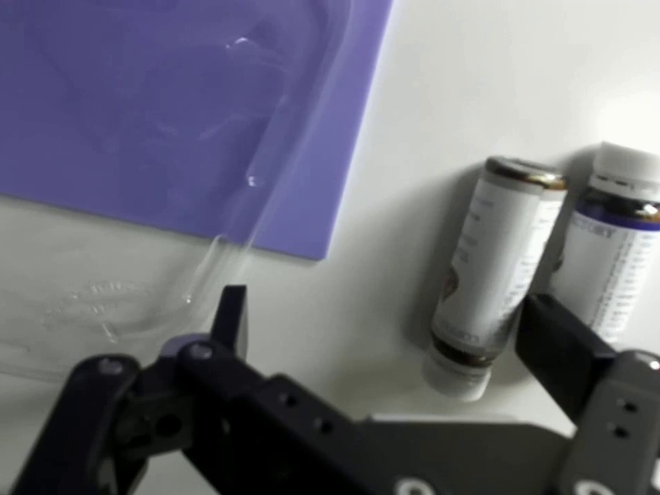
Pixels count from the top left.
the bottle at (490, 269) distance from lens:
0.153 m
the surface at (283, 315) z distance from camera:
0.180 m
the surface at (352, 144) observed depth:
0.158 m
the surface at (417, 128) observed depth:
0.157 m
